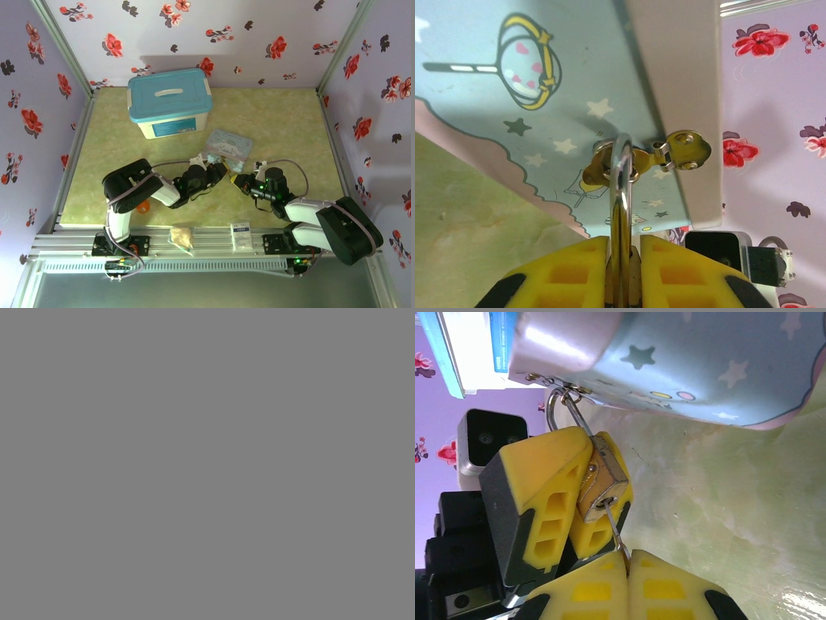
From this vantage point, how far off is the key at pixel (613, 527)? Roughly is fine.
I'd say 0.11 metres.

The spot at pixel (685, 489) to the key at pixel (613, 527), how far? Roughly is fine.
Close to 0.07 metres.

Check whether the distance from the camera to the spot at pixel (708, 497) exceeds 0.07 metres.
yes

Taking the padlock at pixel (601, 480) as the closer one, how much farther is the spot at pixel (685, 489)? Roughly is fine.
Around 0.06 metres, I think.

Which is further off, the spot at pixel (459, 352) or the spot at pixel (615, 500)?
The spot at pixel (459, 352).

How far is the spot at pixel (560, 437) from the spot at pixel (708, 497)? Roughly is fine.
Roughly 0.09 metres.

